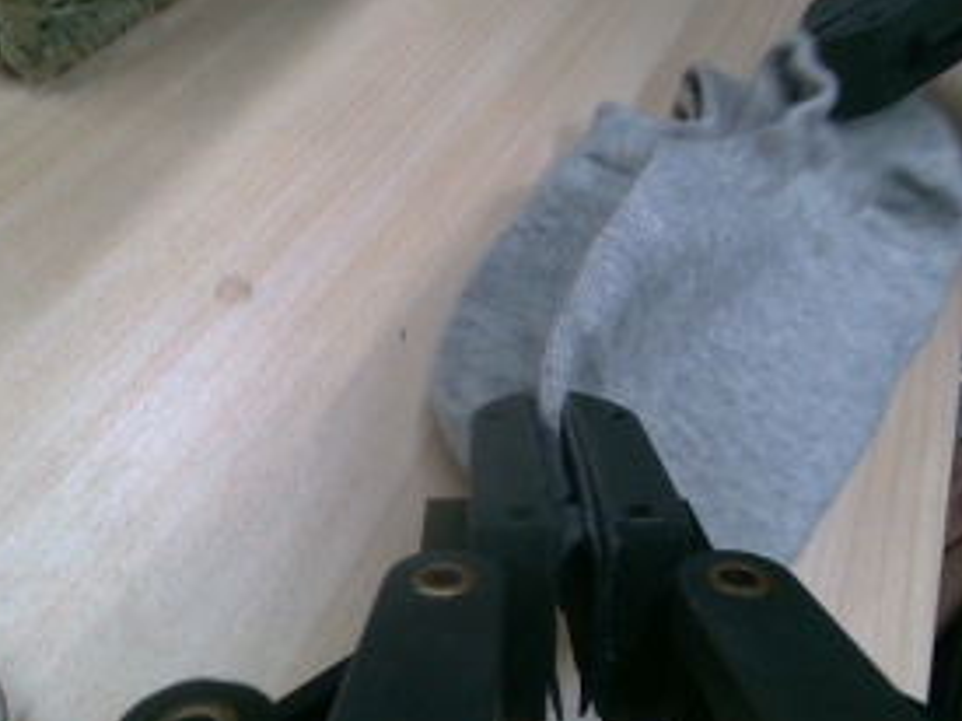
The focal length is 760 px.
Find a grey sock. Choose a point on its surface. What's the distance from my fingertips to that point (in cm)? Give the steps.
Where the fingertips would meet: at (541, 459), depth ~ 11.4 cm
Grey sock: at (732, 320), depth ~ 15.4 cm
Forward = object depth - fingertip depth = 15.4 - 11.4 = 4.0 cm
Right of the fingertips ~ 4.2 cm
Down from the fingertips ~ -2.6 cm
Straight-line distance = sqrt(forward**2 + right**2 + down**2) = sqrt(4.0**2 + 4.2**2 + (-2.6)**2) = 6.4 cm
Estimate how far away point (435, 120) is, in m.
0.169
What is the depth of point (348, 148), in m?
0.156
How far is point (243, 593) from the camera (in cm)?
11.2
